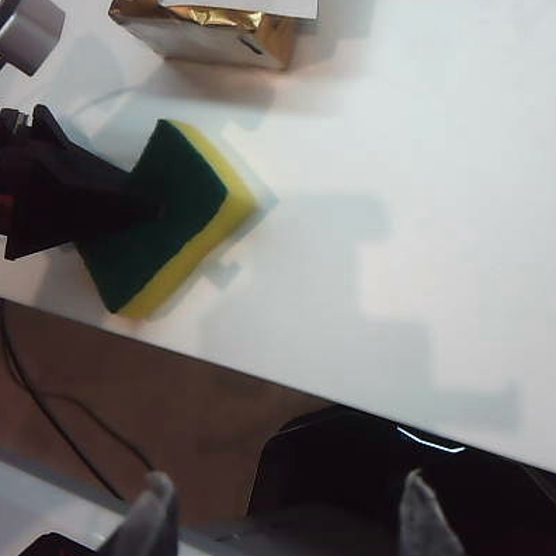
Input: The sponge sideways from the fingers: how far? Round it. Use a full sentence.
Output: The left/right displacement of the sponge relative to the tool tip is 10 cm left.
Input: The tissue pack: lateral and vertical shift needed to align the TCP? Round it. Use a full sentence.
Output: To point right at the tissue pack, I need to shift 7 cm left and 1 cm up.
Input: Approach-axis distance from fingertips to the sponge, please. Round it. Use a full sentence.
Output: The approach-axis offset between the TCP and the sponge is 26 cm.
